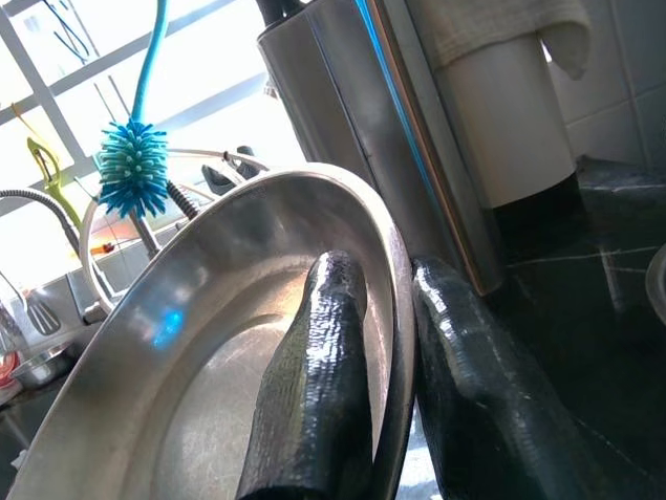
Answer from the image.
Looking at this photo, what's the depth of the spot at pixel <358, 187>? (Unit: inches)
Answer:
4.9 in
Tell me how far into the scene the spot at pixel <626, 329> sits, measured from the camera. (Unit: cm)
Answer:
22.4 cm
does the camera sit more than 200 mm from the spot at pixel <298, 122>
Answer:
yes
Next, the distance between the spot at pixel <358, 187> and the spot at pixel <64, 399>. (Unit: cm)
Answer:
17.9 cm
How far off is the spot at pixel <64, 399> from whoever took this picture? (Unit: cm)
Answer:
19.9 cm
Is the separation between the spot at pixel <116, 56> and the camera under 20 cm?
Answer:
no
